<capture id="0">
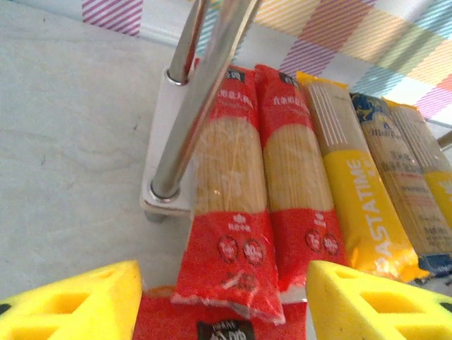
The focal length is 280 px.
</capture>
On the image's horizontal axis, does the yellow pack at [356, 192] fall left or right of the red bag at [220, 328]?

right

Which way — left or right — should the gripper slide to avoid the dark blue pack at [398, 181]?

left

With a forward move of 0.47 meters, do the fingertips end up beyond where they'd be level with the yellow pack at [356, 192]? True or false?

true

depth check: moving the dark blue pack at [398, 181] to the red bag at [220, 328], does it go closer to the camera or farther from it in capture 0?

closer

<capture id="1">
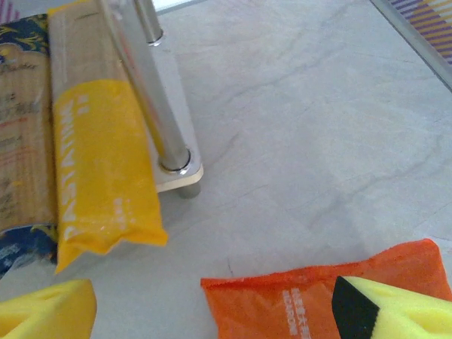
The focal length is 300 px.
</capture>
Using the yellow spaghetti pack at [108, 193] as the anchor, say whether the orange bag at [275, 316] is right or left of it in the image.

right

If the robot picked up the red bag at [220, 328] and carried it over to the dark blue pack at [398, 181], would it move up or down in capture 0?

up

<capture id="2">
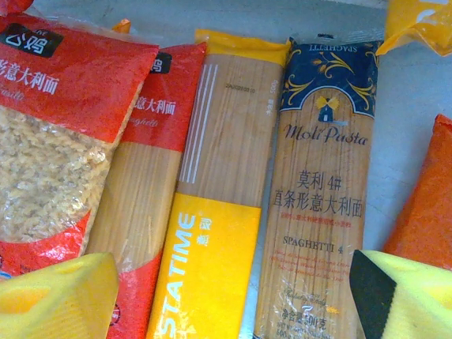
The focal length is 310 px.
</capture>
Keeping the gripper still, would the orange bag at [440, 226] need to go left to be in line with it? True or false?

true

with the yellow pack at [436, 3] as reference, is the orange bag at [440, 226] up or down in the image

down

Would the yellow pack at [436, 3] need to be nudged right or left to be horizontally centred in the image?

left

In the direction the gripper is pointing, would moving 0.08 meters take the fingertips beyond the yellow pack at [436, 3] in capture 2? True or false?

false

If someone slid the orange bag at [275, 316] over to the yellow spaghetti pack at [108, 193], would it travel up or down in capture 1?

up

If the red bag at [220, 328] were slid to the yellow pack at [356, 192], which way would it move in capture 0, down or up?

up

